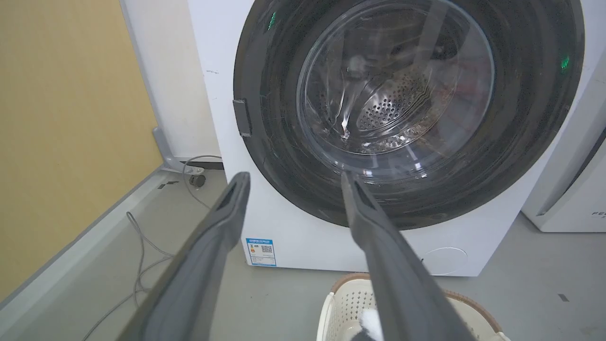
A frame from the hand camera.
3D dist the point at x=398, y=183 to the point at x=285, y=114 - 24.4 cm
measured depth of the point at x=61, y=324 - 55.4 cm
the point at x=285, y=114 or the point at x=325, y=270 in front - The point at x=285, y=114
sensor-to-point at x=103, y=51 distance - 75.4 cm
